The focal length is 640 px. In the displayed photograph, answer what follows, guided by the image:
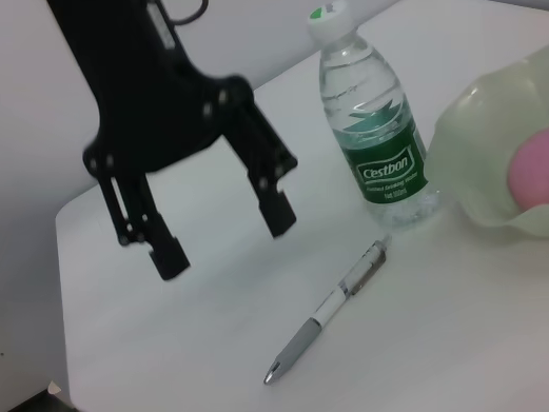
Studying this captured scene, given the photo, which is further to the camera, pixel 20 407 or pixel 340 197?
pixel 20 407

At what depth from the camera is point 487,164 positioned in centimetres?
48.6

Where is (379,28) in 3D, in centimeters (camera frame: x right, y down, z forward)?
(14.2, -23.8, 85.6)

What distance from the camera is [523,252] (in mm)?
426

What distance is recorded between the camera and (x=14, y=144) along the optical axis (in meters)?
0.802

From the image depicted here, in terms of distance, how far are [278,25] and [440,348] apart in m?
0.585

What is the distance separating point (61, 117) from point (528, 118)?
0.560 metres

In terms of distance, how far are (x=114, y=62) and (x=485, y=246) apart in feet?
0.906

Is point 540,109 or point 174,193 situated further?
point 174,193

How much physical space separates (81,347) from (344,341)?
0.851ft

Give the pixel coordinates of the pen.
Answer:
[326, 312]

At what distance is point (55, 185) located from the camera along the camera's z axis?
2.762 feet

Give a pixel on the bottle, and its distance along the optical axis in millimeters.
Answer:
[375, 133], 455 millimeters

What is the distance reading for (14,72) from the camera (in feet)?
2.521

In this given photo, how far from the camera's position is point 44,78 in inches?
30.91

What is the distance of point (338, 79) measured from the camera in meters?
0.448

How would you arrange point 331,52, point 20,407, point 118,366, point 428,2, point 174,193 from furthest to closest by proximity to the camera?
point 20,407 > point 428,2 > point 174,193 > point 118,366 > point 331,52

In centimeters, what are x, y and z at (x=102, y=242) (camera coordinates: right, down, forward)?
(-19.1, 4.1, 71.8)

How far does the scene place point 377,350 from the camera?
1.366ft

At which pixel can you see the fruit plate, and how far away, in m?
[473,175], 0.467 m
